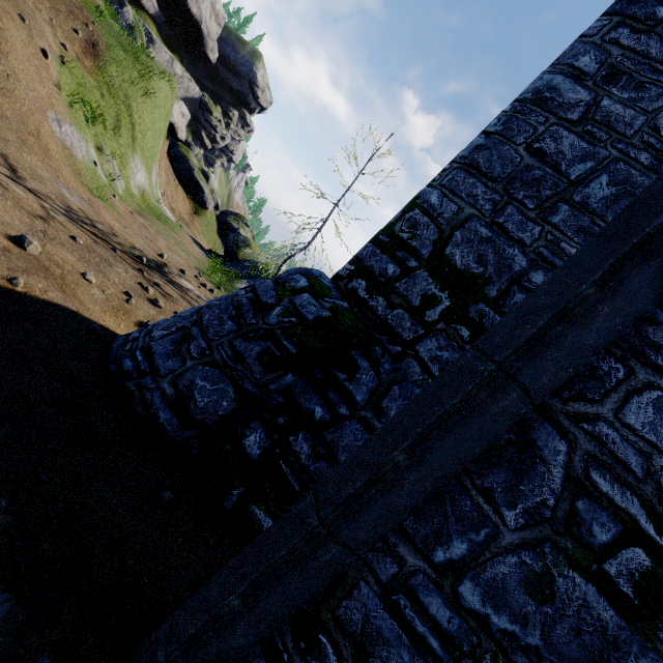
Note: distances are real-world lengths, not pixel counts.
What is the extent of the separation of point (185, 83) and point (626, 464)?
265ft

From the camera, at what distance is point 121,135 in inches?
653

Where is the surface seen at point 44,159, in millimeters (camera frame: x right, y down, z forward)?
(-7906, -4744, 9117)

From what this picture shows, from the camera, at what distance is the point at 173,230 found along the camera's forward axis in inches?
812

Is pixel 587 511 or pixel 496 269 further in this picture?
pixel 496 269

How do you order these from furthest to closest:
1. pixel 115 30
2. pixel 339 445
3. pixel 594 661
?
1. pixel 115 30
2. pixel 339 445
3. pixel 594 661

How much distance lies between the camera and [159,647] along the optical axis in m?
2.15

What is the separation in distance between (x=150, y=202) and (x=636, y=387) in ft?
79.0

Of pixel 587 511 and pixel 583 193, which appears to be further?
pixel 583 193

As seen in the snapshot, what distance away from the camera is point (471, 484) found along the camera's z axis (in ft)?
6.39

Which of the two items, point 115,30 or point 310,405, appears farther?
point 115,30

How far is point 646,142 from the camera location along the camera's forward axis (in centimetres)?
424

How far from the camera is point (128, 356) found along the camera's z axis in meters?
4.38

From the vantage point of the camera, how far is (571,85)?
15.3 ft

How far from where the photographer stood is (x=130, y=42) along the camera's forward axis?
1895cm

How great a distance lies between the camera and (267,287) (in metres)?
4.68

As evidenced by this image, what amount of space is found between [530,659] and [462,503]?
77 cm

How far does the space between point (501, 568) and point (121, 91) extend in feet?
76.6

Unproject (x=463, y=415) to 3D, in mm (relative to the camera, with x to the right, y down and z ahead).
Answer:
(725, 463, 1819)

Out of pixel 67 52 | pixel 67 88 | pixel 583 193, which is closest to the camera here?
pixel 583 193

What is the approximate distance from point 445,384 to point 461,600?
1192 mm

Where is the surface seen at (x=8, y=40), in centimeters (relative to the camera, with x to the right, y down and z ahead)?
(-885, -797, 909)

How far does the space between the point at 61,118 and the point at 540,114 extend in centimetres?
1378
